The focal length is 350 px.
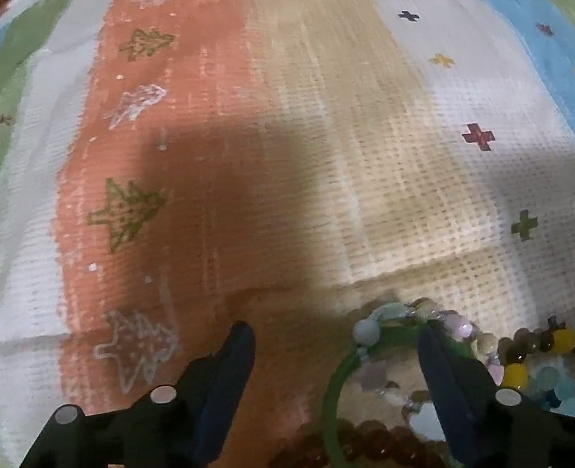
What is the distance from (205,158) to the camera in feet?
0.559

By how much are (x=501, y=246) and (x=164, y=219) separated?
16.0 cm

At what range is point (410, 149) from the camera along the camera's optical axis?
16.6 centimetres

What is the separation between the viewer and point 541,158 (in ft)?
0.521

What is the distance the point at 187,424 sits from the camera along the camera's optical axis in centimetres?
7.0

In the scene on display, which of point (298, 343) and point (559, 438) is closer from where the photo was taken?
point (559, 438)

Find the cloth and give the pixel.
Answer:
(331, 93)

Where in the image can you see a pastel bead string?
[391, 314]

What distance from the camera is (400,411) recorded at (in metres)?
0.124

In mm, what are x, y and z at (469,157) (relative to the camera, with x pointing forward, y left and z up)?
(162, -93, 41)

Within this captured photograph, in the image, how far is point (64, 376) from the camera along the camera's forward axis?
0.429 ft

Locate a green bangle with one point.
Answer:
(333, 416)

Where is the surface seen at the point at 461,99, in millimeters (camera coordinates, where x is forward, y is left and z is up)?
(176, -99, 80)

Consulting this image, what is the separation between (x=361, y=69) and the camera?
18.7cm

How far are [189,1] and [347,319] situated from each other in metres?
0.254

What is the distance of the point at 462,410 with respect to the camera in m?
0.069

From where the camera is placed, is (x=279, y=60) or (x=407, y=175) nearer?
(x=407, y=175)

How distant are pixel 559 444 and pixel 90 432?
11.2 centimetres

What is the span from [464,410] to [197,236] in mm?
126

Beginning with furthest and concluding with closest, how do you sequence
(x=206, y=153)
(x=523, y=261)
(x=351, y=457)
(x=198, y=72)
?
(x=198, y=72), (x=206, y=153), (x=523, y=261), (x=351, y=457)
